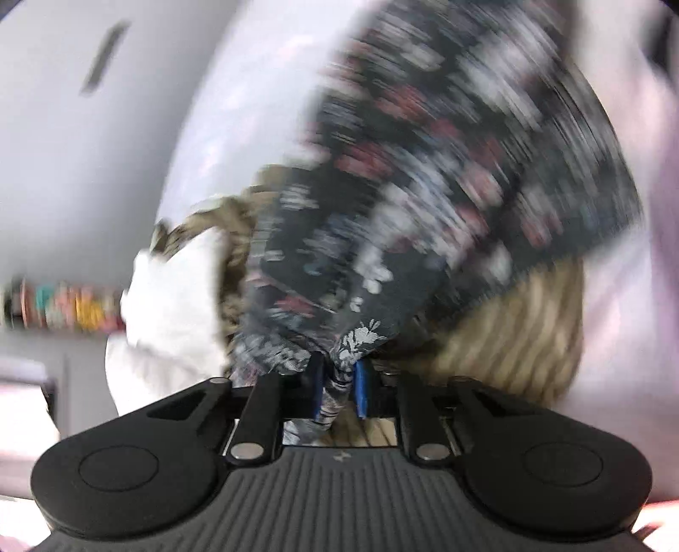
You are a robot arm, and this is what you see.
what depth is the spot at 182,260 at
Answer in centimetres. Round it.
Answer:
30 cm
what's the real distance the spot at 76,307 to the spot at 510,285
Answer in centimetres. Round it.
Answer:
213 cm
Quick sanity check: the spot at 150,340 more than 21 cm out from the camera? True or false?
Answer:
true
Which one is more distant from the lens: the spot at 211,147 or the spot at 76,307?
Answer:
the spot at 76,307
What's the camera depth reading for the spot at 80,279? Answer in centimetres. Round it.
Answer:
151 cm
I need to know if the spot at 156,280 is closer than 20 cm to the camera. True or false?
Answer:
false
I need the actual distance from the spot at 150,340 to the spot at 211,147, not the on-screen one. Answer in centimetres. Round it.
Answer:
46 cm
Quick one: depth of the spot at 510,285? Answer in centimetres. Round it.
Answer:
13 cm
